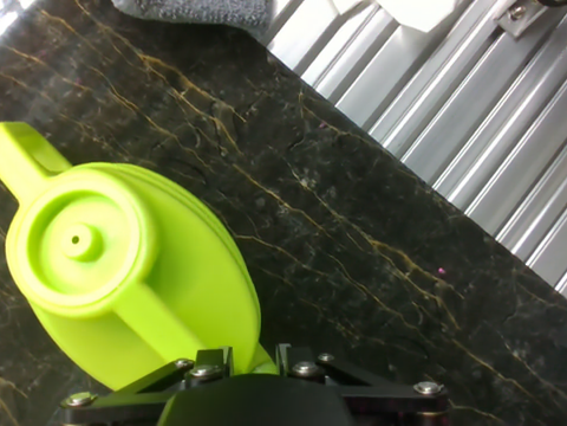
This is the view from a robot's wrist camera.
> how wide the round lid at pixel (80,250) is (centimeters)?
Around 7.8 centimeters, I'd say.
